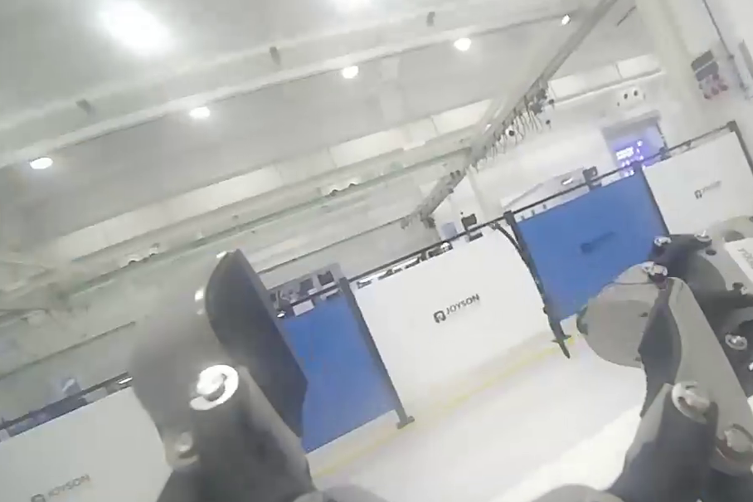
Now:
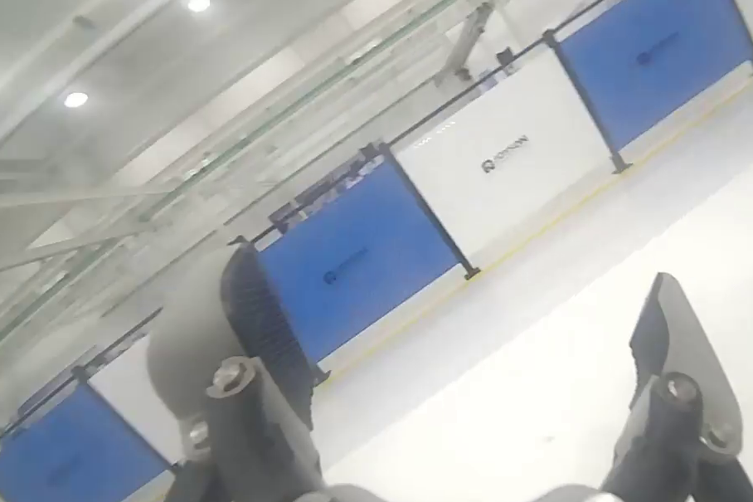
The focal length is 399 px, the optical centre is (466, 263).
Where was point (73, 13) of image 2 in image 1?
[78, 96]
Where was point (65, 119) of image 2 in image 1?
[23, 177]
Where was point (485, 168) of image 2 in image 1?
[436, 317]
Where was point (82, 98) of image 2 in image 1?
[49, 162]
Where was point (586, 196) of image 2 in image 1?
[526, 357]
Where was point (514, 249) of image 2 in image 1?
[451, 400]
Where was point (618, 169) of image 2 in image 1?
[557, 339]
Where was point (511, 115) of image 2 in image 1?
[466, 272]
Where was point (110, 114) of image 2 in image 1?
[73, 183]
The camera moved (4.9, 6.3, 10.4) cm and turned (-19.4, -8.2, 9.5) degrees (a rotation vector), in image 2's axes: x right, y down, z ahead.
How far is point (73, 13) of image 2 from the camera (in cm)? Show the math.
Same point in image 1: (78, 96)
Lens distortion: too large to triangulate
Depth by eye: about 340.6 cm
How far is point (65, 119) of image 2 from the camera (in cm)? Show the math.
Same point in image 1: (23, 177)
Lens distortion: too large to triangulate
Depth by eye: about 427.5 cm
